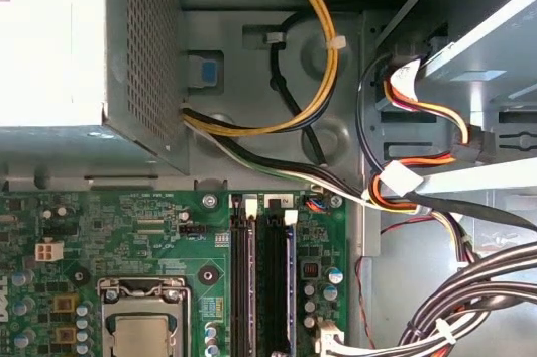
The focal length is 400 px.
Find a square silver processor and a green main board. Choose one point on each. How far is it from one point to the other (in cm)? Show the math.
Square silver processor: at (140, 349), depth ≈ 22.9 cm
Green main board: at (111, 240), depth ≈ 23.3 cm
Difference across the image ≈ 6.5 cm
Depth difference = 23.3 - 22.9 = 0.4 cm
Distance = sqrt(difference across the image^2 + depth difference^2) = sqrt(6.5^2 + 0.4^2) = 6.5 cm
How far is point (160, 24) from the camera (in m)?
0.158
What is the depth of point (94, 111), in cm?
8.9
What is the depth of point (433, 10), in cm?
16.5
